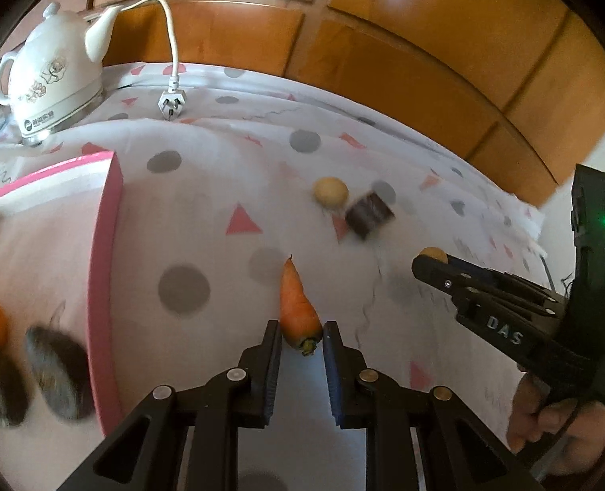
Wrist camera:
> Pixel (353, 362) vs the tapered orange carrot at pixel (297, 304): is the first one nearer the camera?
yes
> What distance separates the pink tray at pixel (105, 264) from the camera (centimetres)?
10.3 centimetres
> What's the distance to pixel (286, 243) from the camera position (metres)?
0.169 metres
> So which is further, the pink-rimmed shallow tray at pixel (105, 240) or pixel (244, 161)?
pixel (244, 161)
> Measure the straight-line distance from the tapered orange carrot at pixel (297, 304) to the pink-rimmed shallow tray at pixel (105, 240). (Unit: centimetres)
11.5 centimetres
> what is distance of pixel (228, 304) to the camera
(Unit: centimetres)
12.9 centimetres
